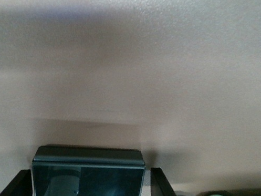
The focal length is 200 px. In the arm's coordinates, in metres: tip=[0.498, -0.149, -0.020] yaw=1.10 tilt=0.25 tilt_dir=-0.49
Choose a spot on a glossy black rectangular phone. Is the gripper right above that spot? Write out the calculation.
Glossy black rectangular phone: at (89, 190)
Spot straight below the gripper: (91, 172)
Gap right in the image: about 0.001 m
Gap up in the image: about 0.012 m, ignoring height (the point only appears below the landing spot because of the viewpoint)
Image right, in the arm's axes = (cos(yaw), sin(yaw)) = (cos(1.10), sin(1.10)) = (0.454, 0.891)
Image up, in the arm's axes = (-sin(yaw), cos(yaw)) = (-0.891, 0.454)
Move = gap right * image right + gap up * image up = 0.001 * (0.454, 0.891) + 0.012 * (-0.891, 0.454) = (-0.010, 0.006) m
Target = tip + move = (0.498, -0.149) + (-0.010, 0.006) = (0.488, -0.143) m
Length of the move = sqrt((-0.010)^2 + 0.006^2) = 0.012 m
Lined up (within 0.02 m)? 0.012 < 0.02, so yes
